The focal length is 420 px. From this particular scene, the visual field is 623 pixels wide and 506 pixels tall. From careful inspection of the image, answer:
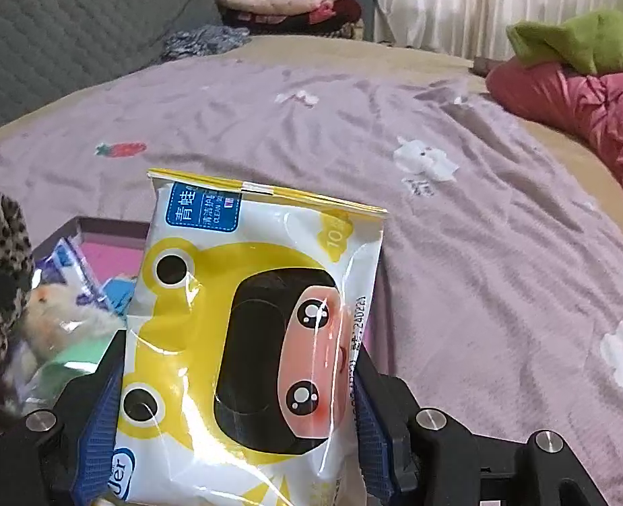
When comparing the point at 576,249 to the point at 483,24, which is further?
the point at 483,24

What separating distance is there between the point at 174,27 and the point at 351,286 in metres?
1.496

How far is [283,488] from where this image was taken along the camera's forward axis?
8.8 cm

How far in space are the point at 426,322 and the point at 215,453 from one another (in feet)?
0.835

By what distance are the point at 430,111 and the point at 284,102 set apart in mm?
281

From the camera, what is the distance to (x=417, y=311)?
0.326m

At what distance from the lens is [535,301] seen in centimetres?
33.7

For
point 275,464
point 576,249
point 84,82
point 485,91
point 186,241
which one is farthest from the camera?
point 485,91

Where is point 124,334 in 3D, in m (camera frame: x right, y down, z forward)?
(-0.051, 0.023, 0.105)

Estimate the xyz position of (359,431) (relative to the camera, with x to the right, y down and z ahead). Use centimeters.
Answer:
(1.3, 4.3, 9.4)

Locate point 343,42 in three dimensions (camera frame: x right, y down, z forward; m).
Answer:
(0.152, -0.832, 1.513)

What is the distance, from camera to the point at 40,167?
1.589 feet

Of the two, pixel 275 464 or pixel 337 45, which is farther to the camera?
pixel 337 45

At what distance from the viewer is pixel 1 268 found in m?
0.169

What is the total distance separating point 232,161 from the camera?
0.509 m

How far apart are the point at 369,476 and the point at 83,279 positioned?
0.281 meters

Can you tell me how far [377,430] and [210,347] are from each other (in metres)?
0.048

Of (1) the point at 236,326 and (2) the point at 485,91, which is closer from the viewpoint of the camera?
(1) the point at 236,326

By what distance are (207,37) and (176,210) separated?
142.7 cm

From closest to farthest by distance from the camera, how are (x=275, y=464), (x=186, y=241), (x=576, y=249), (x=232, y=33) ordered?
(x=275, y=464)
(x=186, y=241)
(x=576, y=249)
(x=232, y=33)

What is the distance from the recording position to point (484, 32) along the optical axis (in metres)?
2.256

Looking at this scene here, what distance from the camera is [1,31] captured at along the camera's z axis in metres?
0.591

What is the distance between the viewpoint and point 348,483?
3.56 inches
